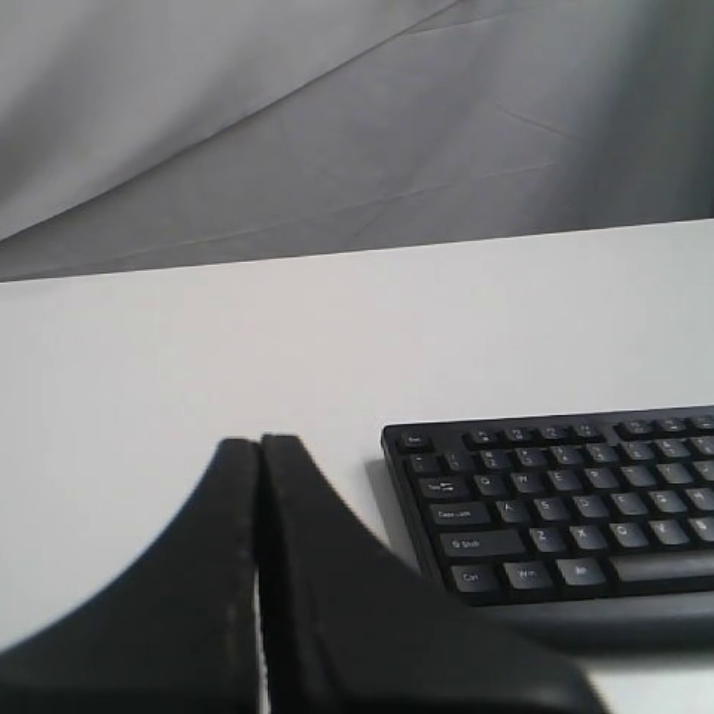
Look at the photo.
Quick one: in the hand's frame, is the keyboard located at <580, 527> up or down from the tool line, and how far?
13.2 centimetres down.
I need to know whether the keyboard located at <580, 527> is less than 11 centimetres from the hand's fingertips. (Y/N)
N.
